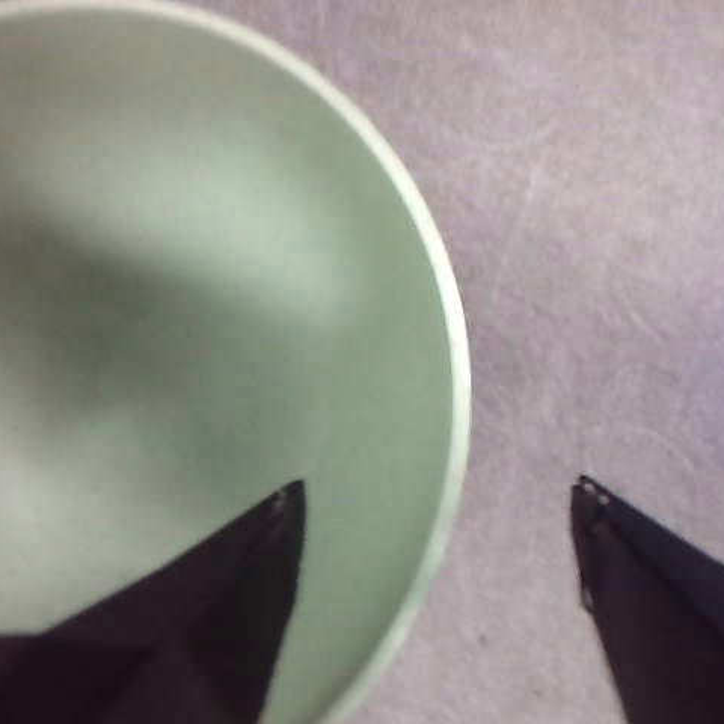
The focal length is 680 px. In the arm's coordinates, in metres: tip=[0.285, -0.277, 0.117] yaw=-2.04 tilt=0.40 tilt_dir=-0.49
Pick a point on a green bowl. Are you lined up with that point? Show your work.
Green bowl: at (205, 309)
Where the gripper would land: (438, 490)
Offset right in the image ~ -0.074 m
Offset up in the image ~ 0.048 m
Image right, in the arm's axes = (cos(yaw), sin(yaw)) = (cos(-2.04), sin(-2.04)) = (-0.452, -0.892)
Image up, in the arm's axes = (-sin(yaw), cos(yaw)) = (0.892, -0.452)
Move = offset right * image right + offset up * image up = -0.074 * (-0.452, -0.892) + 0.048 * (0.892, -0.452) = (0.076, 0.044) m
Goal = tip + move = (0.285, -0.277) + (0.076, 0.044) = (0.361, -0.233) m
Distance to move = sqrt(0.076**2 + 0.044**2) = 0.088 m
Lined up (within 0.02 m)? 0.088 >= 0.02, so no
